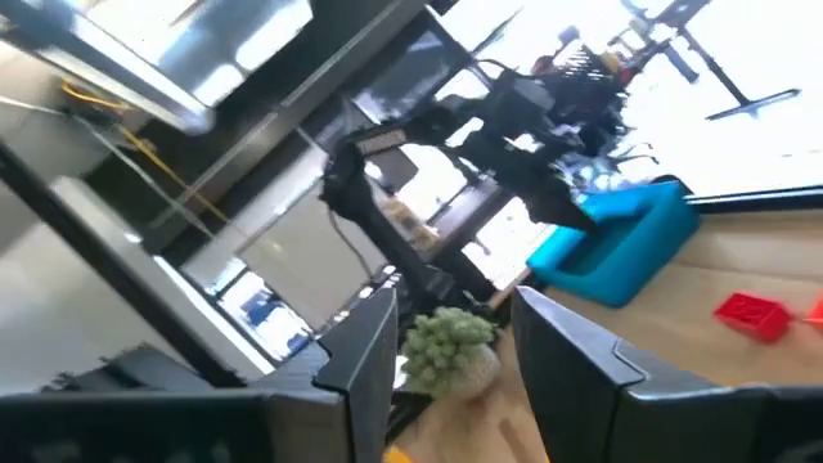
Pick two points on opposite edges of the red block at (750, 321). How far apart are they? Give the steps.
Physical span ≈ 3.6 cm
Opposite edges: (744, 334), (762, 298)
Span in pixels = √((762 - 744)² + (334 - 298)²) = 40 px
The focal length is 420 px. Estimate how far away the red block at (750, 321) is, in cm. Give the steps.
Depth = focal length · physical span / span in pixels = 420 · 3.6 / 40 = 37.8 cm
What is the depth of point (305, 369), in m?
0.065
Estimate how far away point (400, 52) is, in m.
3.268
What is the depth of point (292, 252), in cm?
326.4
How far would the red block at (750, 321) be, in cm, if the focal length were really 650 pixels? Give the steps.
Depth = focal length · physical span / span in pixels = 650 · 3.6 / 40 = 58.5 cm
